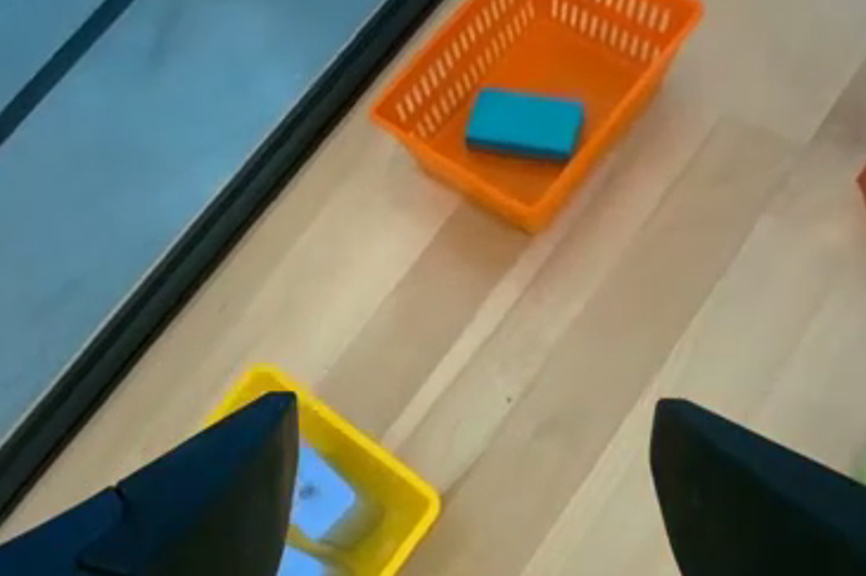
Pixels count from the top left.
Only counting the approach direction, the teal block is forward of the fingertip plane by 34.0cm.
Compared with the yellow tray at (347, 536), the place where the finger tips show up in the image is higher.
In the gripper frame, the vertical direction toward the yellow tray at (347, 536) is down.
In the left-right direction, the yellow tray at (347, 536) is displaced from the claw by 3.6cm to the left.
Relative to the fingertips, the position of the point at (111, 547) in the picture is lower.
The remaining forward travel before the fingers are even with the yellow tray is 19.9cm.
